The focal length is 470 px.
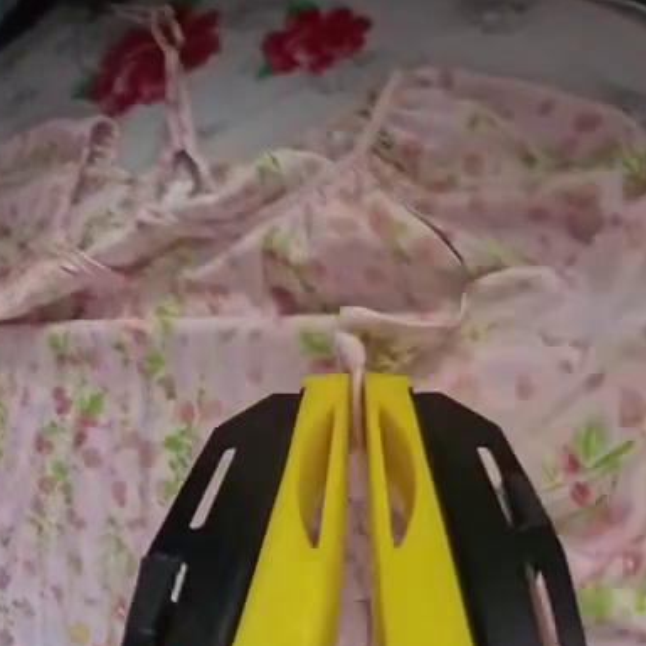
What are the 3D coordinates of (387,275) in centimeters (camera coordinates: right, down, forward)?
(3.6, -2.7, 26.6)

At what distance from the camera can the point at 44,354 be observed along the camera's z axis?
0.352 metres

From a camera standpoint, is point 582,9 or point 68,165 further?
point 68,165

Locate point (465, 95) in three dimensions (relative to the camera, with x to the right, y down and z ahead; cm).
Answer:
(9.3, -15.5, 29.2)

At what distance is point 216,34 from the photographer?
1.381 feet

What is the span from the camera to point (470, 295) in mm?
248

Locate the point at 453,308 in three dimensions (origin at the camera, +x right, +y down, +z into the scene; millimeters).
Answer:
(72, -9, 255)

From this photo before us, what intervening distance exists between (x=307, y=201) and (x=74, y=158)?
274 millimetres

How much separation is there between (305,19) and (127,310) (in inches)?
11.85

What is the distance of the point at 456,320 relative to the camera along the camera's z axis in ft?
0.804

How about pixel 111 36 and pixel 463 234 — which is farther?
pixel 111 36

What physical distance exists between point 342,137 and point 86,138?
25.7cm

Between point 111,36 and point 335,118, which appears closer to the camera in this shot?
point 335,118

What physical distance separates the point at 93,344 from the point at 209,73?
0.264 meters

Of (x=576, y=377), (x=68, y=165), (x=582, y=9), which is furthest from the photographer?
(x=68, y=165)

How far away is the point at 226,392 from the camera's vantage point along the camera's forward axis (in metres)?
0.286

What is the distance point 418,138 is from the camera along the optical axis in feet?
0.966

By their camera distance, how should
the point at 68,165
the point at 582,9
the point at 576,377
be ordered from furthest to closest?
1. the point at 68,165
2. the point at 582,9
3. the point at 576,377

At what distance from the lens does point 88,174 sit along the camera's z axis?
402 millimetres

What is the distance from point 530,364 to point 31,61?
2.425ft

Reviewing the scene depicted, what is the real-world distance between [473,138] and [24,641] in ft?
1.631

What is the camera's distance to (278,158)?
0.300 m

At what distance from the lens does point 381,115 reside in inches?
12.01
